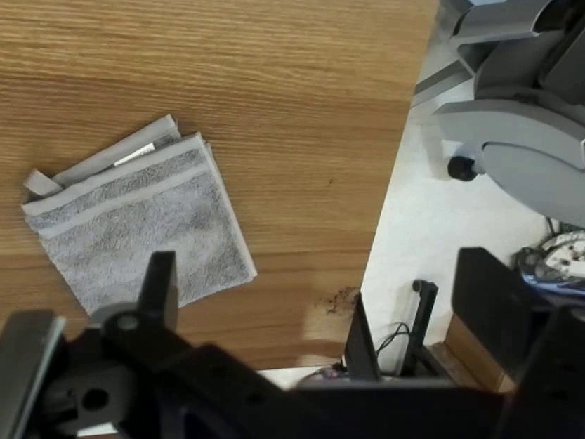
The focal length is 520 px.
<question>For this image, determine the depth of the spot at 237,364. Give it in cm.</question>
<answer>The spot at 237,364 sits about 9.2 cm away.</answer>
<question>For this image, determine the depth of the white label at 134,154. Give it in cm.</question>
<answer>The white label at 134,154 sits about 45.7 cm away.</answer>
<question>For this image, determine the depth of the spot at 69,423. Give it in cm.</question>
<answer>The spot at 69,423 sits about 10.7 cm away.</answer>
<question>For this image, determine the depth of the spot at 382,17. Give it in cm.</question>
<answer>The spot at 382,17 sits about 48.6 cm away.</answer>
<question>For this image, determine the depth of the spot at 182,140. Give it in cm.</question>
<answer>The spot at 182,140 sits about 43.6 cm away.</answer>
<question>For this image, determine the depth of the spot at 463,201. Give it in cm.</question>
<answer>The spot at 463,201 sits about 163.9 cm away.</answer>
